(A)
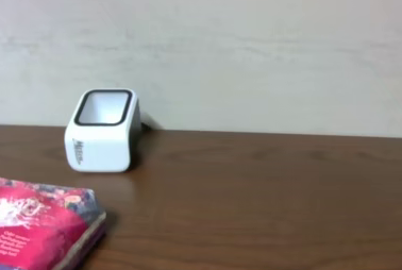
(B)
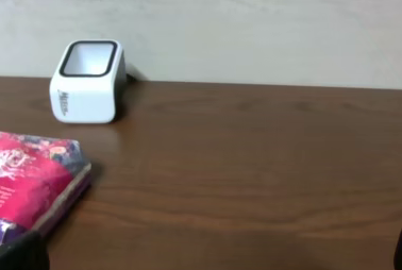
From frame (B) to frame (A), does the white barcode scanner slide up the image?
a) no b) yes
a) no
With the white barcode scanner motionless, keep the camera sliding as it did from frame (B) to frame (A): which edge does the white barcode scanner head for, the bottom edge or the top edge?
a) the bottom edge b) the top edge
a) the bottom edge
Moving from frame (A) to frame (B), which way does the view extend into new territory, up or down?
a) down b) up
a) down
